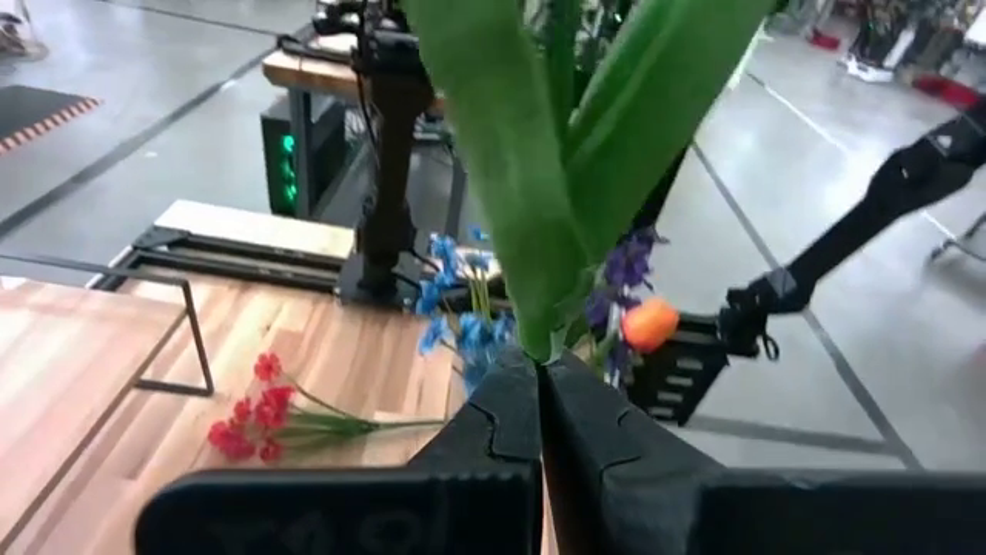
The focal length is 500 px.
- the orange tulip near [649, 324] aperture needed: 5cm
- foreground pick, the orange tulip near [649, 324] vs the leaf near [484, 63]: the leaf
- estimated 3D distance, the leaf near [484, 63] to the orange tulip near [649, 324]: 35cm
